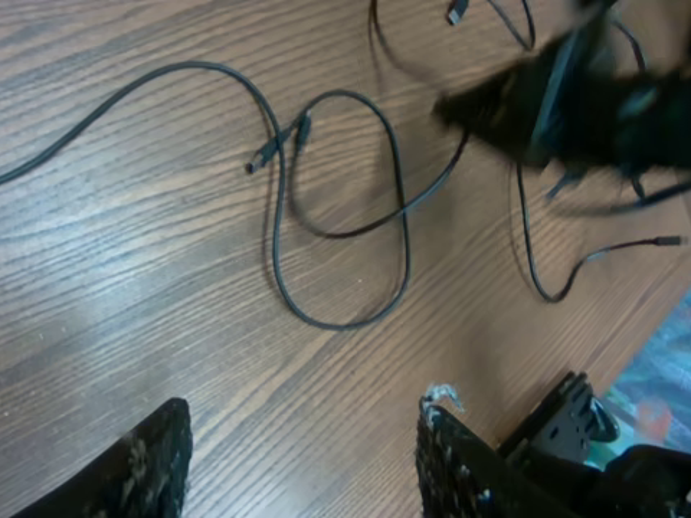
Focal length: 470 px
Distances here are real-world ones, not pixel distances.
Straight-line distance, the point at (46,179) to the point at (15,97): 5.5 cm.
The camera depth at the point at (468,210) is 49.6 cm.
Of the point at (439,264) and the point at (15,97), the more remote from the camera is the point at (439,264).
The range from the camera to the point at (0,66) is 27.6 cm.
